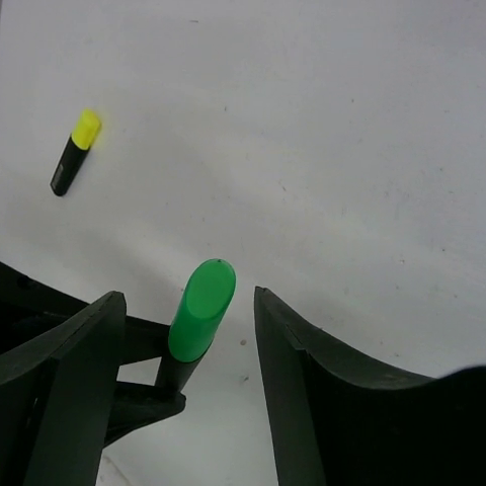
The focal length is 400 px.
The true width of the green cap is 0.014 m.
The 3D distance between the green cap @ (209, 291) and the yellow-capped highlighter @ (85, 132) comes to 0.319 m.
